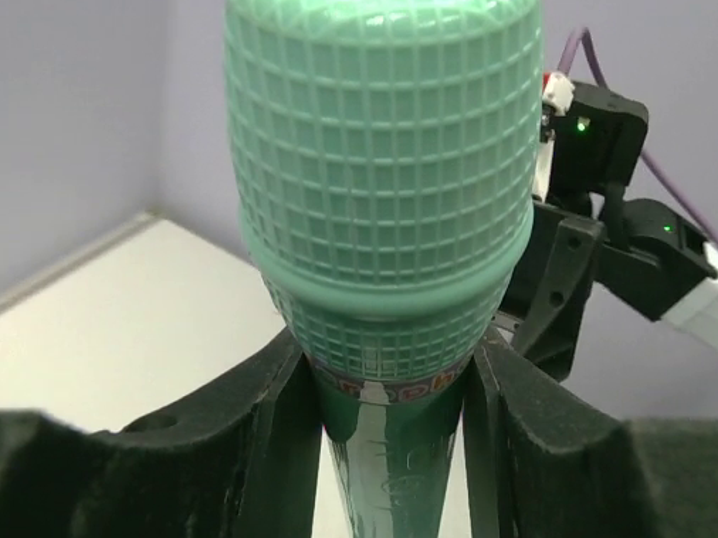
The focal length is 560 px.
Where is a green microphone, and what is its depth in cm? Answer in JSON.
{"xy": [383, 50], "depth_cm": 5.5}
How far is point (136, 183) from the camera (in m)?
0.907
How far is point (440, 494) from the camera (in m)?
0.151
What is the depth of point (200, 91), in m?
0.845
